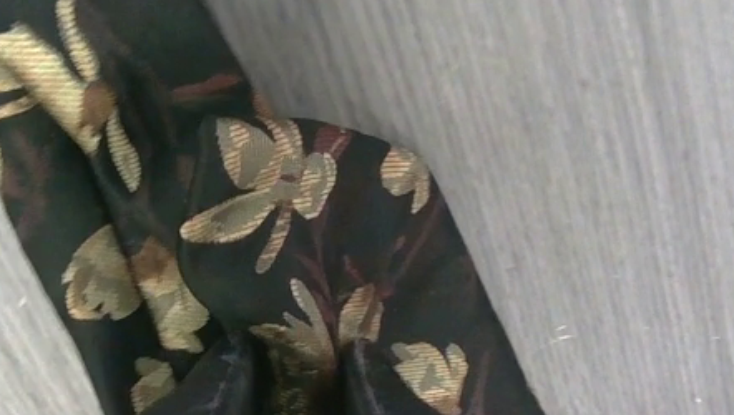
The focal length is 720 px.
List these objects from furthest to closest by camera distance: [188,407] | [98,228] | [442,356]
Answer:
[442,356], [98,228], [188,407]

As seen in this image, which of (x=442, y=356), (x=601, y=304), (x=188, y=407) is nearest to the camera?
(x=188, y=407)

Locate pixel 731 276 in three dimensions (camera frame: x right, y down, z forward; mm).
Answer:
(89, 17, 181)

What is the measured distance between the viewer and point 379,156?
14.1cm

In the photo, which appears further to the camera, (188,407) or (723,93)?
(723,93)

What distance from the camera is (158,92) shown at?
12.0 centimetres

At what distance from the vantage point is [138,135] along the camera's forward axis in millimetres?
122

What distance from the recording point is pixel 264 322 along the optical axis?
122 mm

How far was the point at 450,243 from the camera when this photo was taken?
0.157 m

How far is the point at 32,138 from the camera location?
0.410 ft

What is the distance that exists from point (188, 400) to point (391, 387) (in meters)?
0.031

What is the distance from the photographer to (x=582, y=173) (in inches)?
6.53

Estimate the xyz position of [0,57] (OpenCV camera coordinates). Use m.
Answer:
(-0.058, -0.024, 0.112)

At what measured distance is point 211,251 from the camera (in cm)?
11.9

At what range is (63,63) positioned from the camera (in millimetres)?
113

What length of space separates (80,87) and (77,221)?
0.094ft

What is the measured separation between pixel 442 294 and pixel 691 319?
2.79 inches

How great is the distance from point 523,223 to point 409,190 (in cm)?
3.4

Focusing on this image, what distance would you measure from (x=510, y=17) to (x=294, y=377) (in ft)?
0.280

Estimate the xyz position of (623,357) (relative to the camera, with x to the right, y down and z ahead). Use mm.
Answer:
(64, 38, 182)

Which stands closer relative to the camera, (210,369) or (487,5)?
(210,369)

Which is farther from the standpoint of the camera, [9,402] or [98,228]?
[9,402]

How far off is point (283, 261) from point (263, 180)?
14 mm
